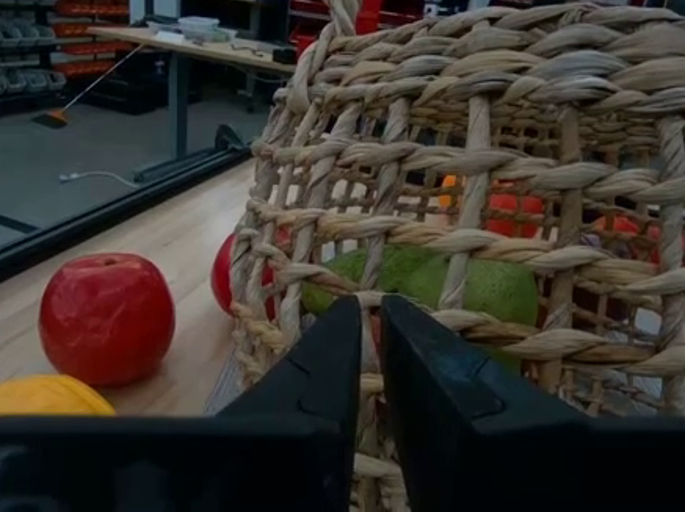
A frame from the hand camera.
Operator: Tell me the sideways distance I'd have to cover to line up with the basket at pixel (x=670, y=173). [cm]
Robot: right by 5.9 centimetres
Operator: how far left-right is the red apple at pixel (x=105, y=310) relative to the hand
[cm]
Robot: left by 14.4 centimetres
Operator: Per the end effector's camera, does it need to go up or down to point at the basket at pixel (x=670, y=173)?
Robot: up
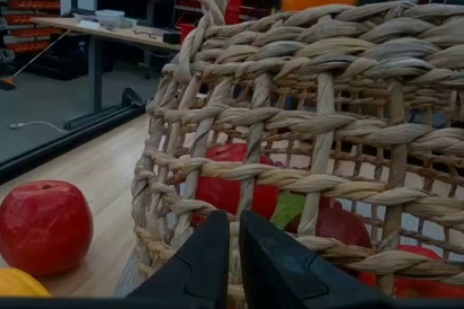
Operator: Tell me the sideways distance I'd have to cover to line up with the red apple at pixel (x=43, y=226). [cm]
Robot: left by 14.5 centimetres
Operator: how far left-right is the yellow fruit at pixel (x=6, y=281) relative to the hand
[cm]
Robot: left by 12.6 centimetres
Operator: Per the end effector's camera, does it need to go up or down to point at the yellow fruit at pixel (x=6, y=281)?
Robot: down
